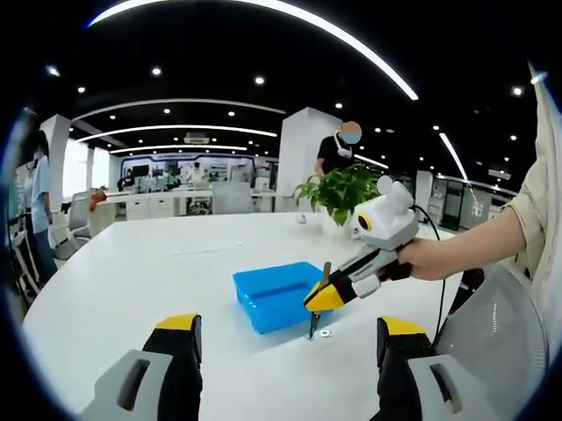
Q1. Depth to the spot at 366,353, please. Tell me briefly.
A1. The depth at the spot at 366,353 is 212mm.

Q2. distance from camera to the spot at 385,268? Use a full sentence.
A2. Seen from the camera, the spot at 385,268 lies at a depth of 204mm.

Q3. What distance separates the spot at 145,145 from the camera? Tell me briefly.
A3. The spot at 145,145 appears at a camera distance of 3658mm.

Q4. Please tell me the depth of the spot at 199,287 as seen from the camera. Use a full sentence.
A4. Judging by eye, the spot at 199,287 is 346mm from the camera.

